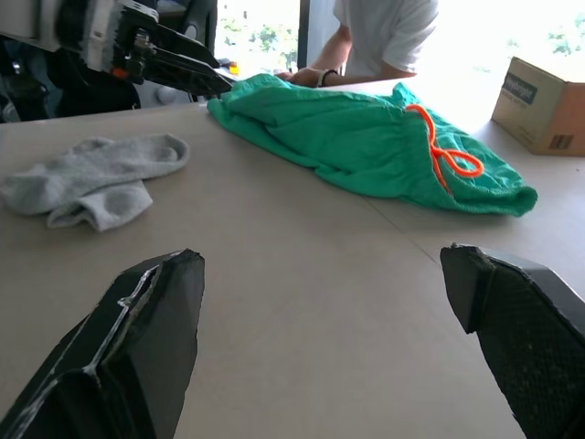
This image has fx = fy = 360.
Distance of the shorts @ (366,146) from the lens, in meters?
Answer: About 0.373 meters.
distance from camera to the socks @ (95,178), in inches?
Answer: About 13.6 inches.
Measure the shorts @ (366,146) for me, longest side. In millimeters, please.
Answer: About 381 millimeters.
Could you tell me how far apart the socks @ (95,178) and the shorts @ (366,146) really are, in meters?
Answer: About 0.273 meters.
